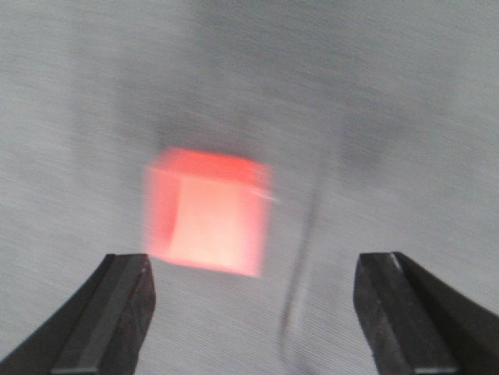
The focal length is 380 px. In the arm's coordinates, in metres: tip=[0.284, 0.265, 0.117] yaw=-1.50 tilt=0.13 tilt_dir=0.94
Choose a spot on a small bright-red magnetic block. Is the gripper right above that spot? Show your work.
Small bright-red magnetic block: pixel (207, 199)
Going straight down, the gripper lands at: (259, 214)
Error right in the image: about -0.019 m
Error up in the image: about 0.010 m
Image right, in the arm's axes = (cos(yaw), sin(yaw)) = (cos(-1.50), sin(-1.50)) = (0.071, -0.997)
Image up, in the arm's axes = (-sin(yaw), cos(yaw)) = (0.997, 0.071)
Move = error right * image right + error up * image up = -0.019 * (0.071, -0.997) + 0.010 * (0.997, 0.071) = (0.009, 0.020) m
Goal = tip + move = (0.284, 0.265) + (0.009, 0.020) = (0.293, 0.285) m
Length of the move = sqrt(0.009^2 + 0.020^2) = 0.022 m
Lined up (within 0.02 m)? 0.022 >= 0.02, so no
